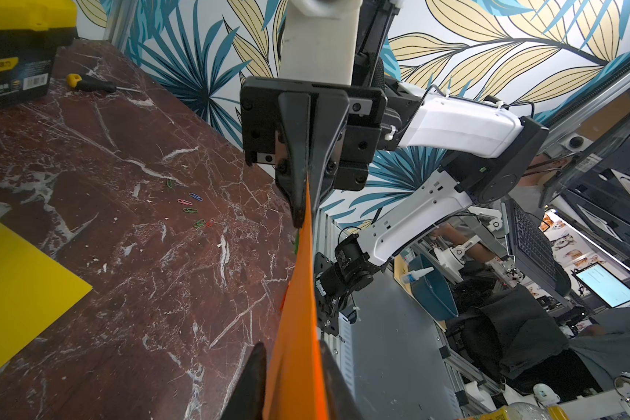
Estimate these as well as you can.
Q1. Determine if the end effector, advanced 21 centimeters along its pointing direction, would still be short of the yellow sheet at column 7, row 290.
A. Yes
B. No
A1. B. No

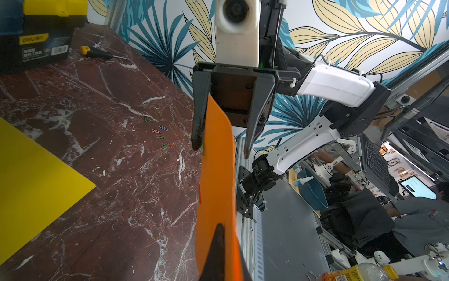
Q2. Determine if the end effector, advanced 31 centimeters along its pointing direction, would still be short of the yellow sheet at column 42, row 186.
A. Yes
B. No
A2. B. No

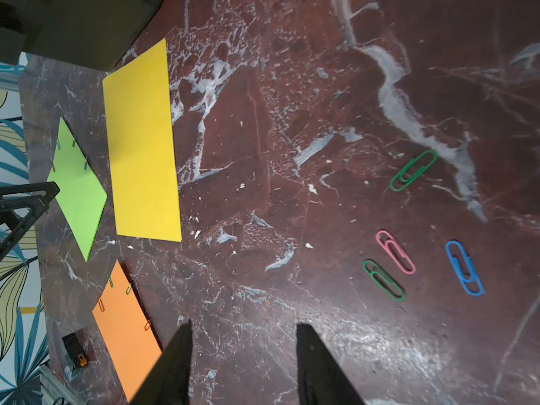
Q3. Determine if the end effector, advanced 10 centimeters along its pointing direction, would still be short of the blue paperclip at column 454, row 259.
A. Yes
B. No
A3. B. No

